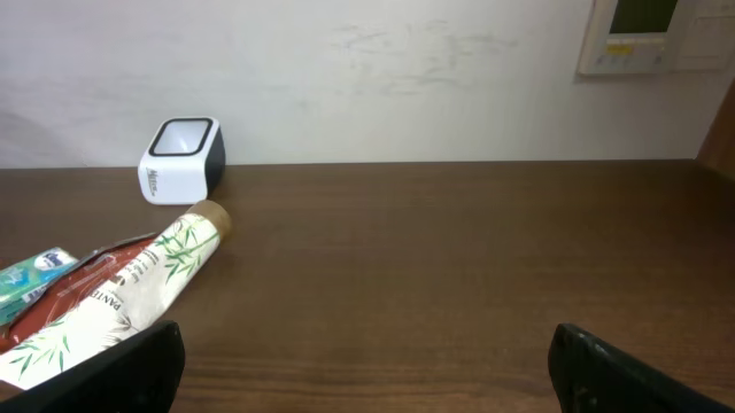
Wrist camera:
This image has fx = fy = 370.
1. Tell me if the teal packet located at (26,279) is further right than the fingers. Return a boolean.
False
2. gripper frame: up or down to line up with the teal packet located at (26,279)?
down
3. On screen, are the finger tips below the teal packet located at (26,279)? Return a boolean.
True
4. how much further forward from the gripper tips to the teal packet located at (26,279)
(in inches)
8.0
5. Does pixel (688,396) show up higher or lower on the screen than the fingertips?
Lower
